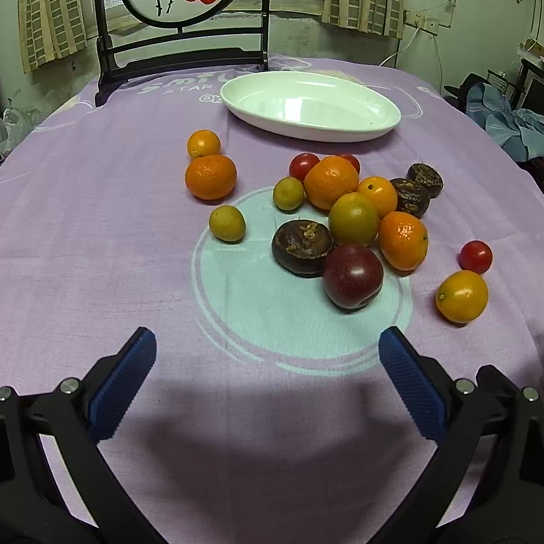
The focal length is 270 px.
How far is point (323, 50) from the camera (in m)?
0.931
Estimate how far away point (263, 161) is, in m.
0.269
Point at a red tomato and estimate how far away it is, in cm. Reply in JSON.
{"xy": [474, 256], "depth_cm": 17.3}
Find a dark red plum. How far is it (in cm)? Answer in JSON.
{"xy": [352, 275], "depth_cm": 14.9}
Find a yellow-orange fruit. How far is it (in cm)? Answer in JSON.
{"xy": [461, 296], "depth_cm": 14.3}
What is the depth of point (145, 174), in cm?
25.2
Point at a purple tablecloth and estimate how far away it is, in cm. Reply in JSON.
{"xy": [66, 244], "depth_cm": 19.2}
